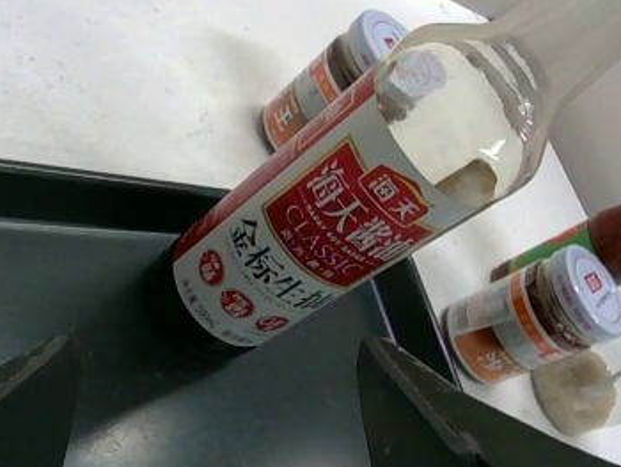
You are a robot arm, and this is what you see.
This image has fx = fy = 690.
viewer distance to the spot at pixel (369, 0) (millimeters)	664
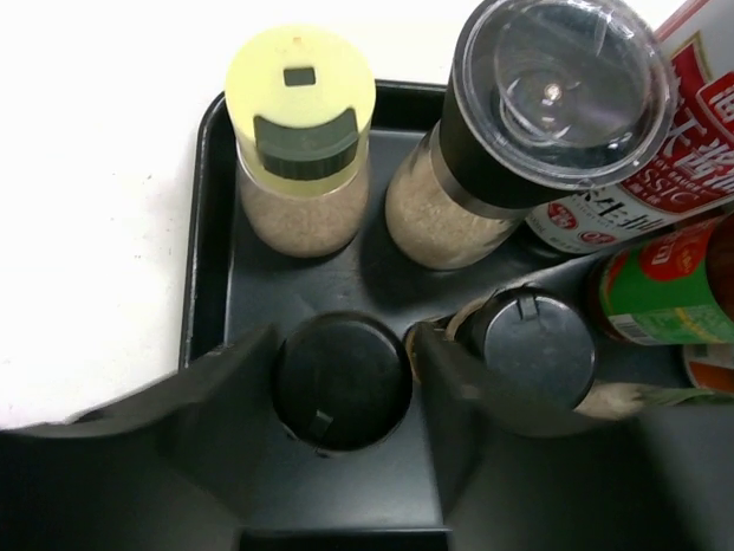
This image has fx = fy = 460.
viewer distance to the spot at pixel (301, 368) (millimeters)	127
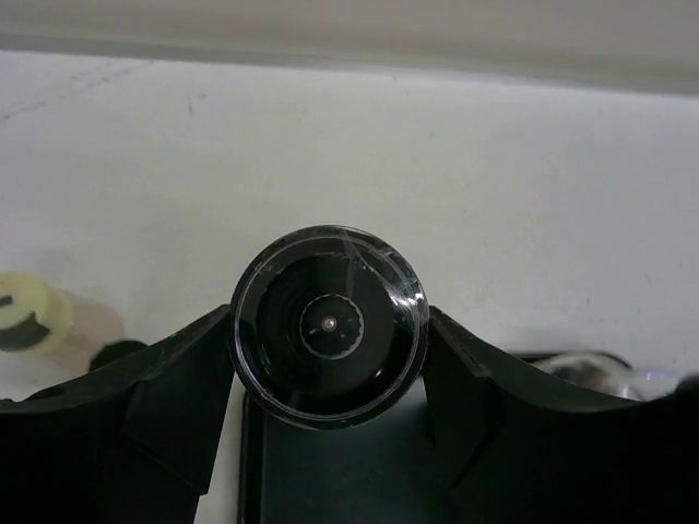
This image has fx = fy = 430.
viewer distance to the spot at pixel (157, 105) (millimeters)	441
